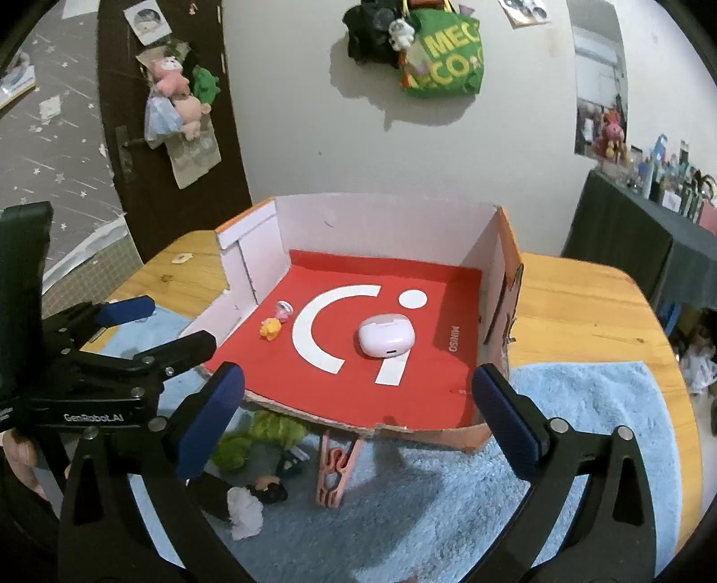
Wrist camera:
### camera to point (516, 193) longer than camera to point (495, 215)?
Yes.

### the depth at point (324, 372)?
Approx. 24.0cm.

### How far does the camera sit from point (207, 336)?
Approx. 14.3cm.

